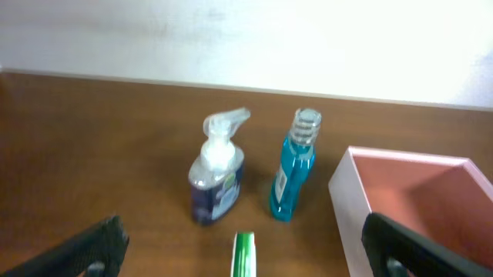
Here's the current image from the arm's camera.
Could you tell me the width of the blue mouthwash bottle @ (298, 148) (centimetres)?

roughly 3.6 centimetres

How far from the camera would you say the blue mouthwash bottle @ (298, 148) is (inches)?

roughly 11.5 inches

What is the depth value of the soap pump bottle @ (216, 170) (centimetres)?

roughly 29.2 centimetres

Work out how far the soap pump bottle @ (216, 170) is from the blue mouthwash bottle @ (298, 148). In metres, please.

roughly 0.098 metres

